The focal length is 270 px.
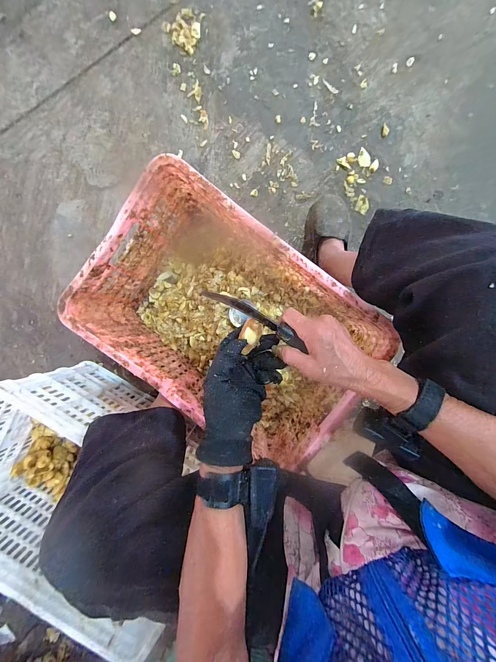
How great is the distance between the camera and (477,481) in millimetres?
272

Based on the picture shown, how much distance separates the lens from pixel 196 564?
0.29 meters

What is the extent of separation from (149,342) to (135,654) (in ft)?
1.96

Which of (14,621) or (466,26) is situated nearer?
(466,26)

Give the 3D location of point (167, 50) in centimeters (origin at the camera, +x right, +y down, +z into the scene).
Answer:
(-21.3, -74.1, 70.3)

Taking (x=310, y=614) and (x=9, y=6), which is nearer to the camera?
(x=310, y=614)

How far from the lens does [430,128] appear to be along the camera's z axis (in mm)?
676

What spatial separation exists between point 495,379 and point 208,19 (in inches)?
40.45

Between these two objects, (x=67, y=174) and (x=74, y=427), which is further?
(x=67, y=174)

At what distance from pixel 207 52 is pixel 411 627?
1.09 metres

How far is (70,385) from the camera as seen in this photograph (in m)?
0.63

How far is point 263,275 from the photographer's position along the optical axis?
22.00 inches

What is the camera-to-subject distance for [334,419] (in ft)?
1.51

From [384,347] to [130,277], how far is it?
536 mm

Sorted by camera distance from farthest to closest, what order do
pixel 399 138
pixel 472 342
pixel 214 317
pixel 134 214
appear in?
pixel 399 138 > pixel 214 317 > pixel 134 214 > pixel 472 342

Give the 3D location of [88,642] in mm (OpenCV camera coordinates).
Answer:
(-298, 582, 496)

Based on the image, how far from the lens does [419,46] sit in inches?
26.11

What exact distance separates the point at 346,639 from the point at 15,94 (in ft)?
4.17

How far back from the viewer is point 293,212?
2.291 feet

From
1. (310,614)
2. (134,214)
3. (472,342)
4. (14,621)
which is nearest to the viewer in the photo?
(310,614)

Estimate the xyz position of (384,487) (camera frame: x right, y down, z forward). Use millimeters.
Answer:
(175, 199, 338)

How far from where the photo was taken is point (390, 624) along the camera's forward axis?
195 mm

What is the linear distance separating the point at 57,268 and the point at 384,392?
34.55 inches
